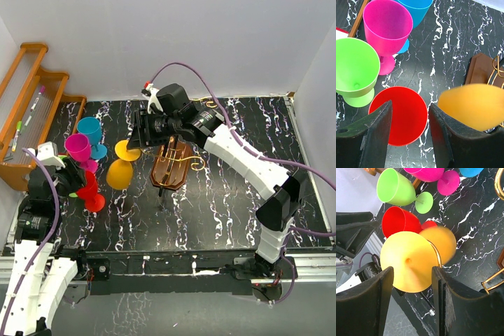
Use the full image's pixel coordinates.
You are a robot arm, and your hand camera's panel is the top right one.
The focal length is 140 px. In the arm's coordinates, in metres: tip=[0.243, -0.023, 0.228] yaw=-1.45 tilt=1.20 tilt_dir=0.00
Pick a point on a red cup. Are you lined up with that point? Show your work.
Red cup: at (403, 118)
Going straight down, the gripper lands at: (393, 116)
Offset right in the picture ≈ 0.015 m
Offset up in the picture ≈ -0.003 m
Picture right, in the arm's axes = (cos(yaw), sin(yaw)) = (cos(-1.45), sin(-1.45)) = (0.121, -0.993)
Picture up, in the arm's axes = (-sin(yaw), cos(yaw)) = (0.993, 0.121)
Move = offset right × picture right + offset up × picture up = 0.015 × (0.121, -0.993) + (-0.003) × (0.993, 0.121) = (-0.001, -0.015) m
Target = tip + move = (0.243, -0.023) + (-0.001, -0.015) = (0.242, -0.038) m
Length of the move = √((-0.001)² + (-0.015)²) = 0.015 m
Lined up (within 0.02 m)? 0.015 < 0.02, so yes
